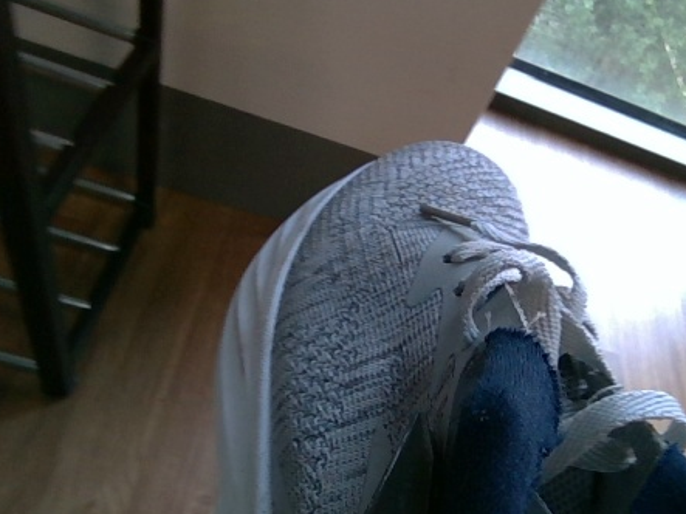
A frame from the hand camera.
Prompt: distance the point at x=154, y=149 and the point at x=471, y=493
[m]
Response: Around 0.600 metres

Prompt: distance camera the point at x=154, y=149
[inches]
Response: Around 24.5 inches

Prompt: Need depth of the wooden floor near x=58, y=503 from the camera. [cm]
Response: Around 53.0 centimetres

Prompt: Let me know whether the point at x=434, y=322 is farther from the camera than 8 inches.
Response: Nope

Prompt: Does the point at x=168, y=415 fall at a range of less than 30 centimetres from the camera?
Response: Nope

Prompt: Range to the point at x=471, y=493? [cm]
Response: Around 7.0 centimetres

